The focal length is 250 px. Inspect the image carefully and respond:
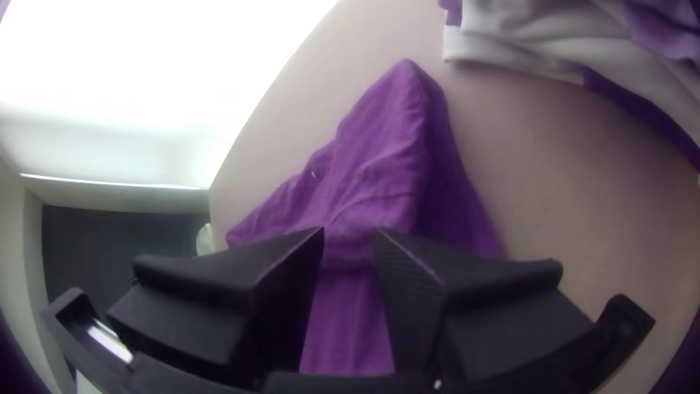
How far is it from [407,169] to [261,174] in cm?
34.5

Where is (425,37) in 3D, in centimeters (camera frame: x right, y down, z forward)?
(6.9, -12.0, 20.2)

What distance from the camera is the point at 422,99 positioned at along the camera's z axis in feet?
0.55

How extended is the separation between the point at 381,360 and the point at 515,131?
0.25m

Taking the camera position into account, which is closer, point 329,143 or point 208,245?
point 329,143

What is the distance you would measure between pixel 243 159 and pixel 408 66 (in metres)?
0.45

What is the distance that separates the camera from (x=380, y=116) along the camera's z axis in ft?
0.63

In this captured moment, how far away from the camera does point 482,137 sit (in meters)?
0.17

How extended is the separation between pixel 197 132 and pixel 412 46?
2.407 ft

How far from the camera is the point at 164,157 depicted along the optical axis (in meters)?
0.76

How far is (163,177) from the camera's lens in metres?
0.90

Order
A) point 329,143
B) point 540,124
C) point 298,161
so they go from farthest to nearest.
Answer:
point 298,161
point 329,143
point 540,124

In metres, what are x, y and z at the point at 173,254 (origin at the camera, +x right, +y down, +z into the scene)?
(-1.205, 0.590, 1.313)

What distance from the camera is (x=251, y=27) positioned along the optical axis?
1.417 feet

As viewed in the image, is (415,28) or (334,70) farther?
(334,70)

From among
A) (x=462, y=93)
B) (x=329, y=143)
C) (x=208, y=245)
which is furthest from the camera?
(x=208, y=245)

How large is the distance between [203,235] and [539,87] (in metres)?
1.14

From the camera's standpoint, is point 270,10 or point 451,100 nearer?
point 451,100

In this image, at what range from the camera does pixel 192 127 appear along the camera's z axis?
666mm

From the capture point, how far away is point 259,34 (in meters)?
0.46

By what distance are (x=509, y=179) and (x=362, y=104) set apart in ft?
0.42

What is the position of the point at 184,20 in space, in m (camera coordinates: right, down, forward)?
(-0.333, -0.295, 0.353)

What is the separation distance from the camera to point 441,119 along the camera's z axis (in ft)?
0.59
